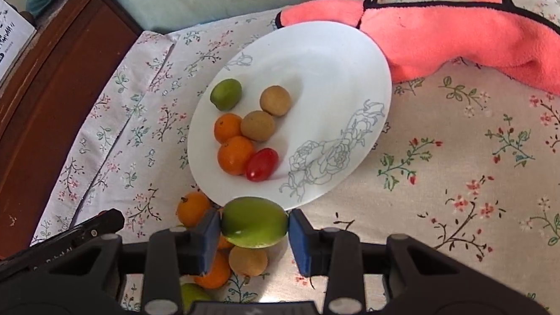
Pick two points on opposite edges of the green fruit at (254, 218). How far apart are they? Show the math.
Actual size ≈ 2.3 cm
Opposite edges: (254, 197), (254, 248)
Size in the image = 248 − 197 = 51 px
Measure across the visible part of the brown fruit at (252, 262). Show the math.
Actual size ≈ 2.9 cm
Opposite edges: (228, 260), (268, 264)
Size in the image = √((268 − 228)² + (264 − 260)²) = 40 px
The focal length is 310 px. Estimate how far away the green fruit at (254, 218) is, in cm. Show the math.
Distance from the camera = focal length × actual size ÷ size in the image = 310 × 2.3 ÷ 51 = 14.0 cm
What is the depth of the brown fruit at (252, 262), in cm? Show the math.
Distance from the camera = focal length × actual size ÷ size in the image = 310 × 2.9 ÷ 40 = 22.5 cm
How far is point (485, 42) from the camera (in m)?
0.18
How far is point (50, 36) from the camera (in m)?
0.36
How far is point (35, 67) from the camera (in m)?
0.35
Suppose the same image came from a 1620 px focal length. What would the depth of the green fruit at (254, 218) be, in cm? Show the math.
Distance from the camera = focal length × actual size ÷ size in the image = 1620 × 2.3 ÷ 51 = 73.1 cm
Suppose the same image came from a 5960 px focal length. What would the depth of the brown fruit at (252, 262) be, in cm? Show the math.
Distance from the camera = focal length × actual size ÷ size in the image = 5960 × 2.9 ÷ 40 = 432.1 cm
